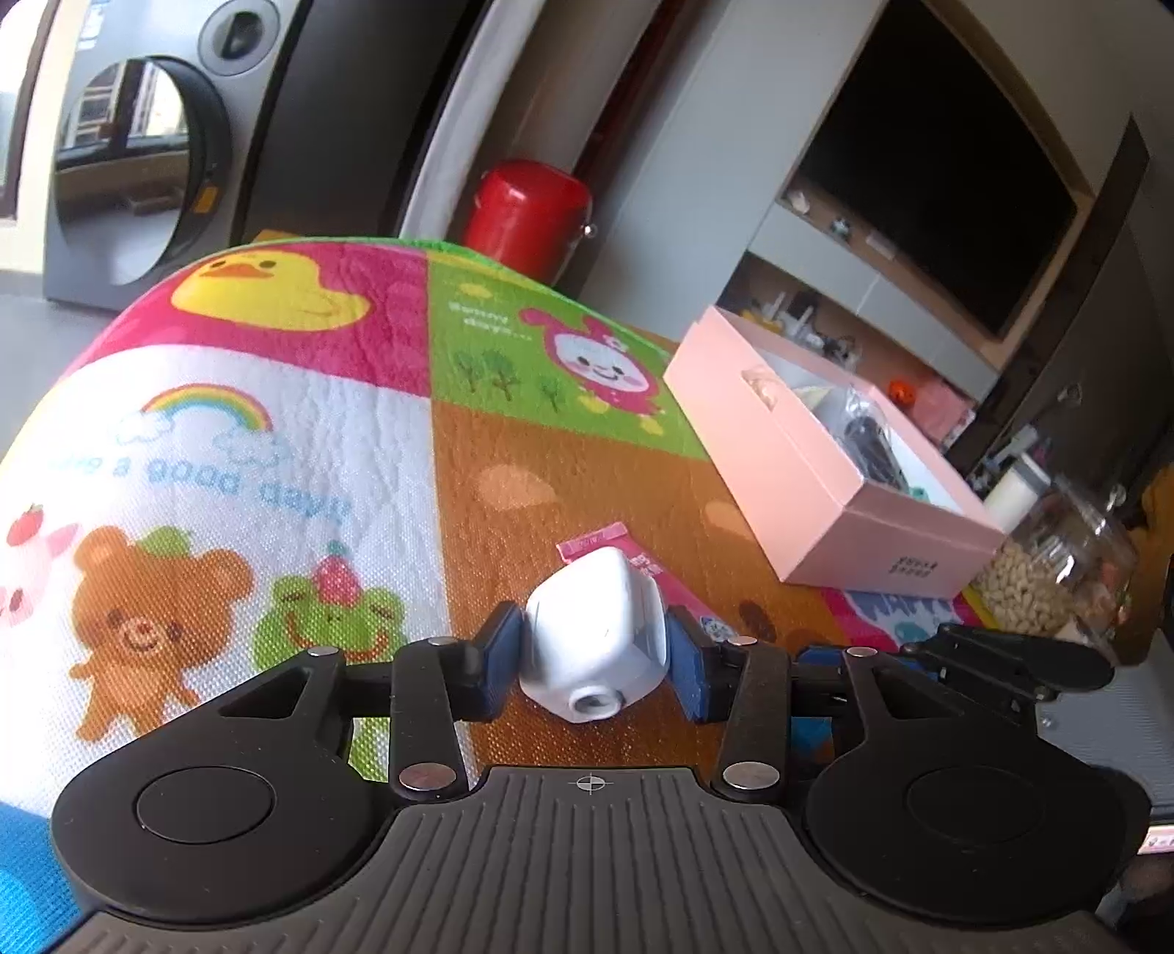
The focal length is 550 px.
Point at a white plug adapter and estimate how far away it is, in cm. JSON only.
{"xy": [595, 646], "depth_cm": 11.7}
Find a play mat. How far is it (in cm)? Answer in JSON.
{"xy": [219, 453], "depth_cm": 15.9}
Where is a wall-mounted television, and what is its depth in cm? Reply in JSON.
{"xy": [933, 168], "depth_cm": 156.2}
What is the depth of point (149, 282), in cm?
89.0
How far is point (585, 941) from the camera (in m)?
0.04
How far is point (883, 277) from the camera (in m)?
1.79
